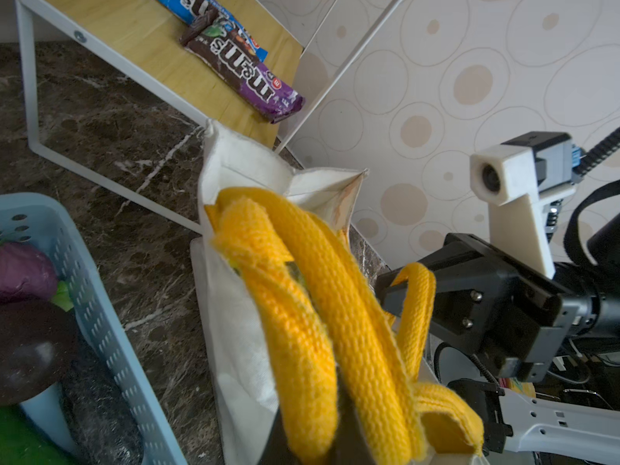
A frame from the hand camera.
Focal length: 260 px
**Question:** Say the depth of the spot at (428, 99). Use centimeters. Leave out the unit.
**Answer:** 48.6

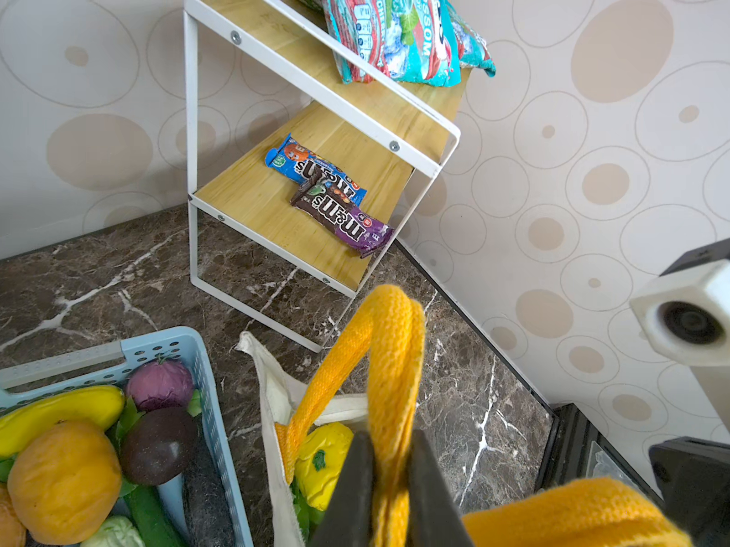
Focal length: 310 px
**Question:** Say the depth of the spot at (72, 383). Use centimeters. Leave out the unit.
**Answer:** 31.8

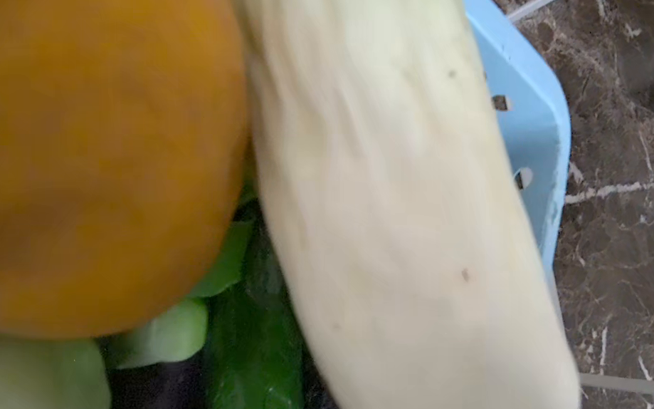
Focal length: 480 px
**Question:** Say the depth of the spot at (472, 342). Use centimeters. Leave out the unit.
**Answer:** 6.5

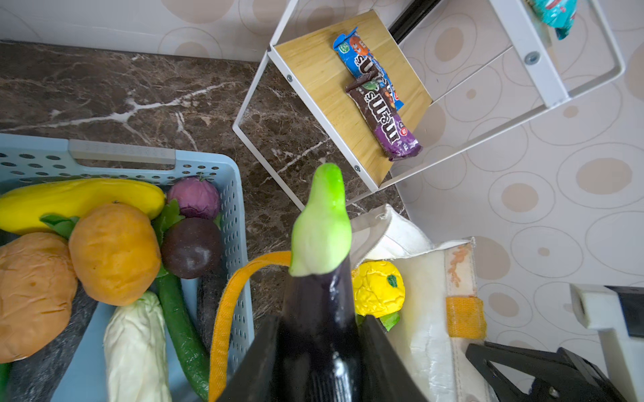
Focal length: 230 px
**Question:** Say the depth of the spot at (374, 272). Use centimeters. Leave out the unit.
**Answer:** 26.9

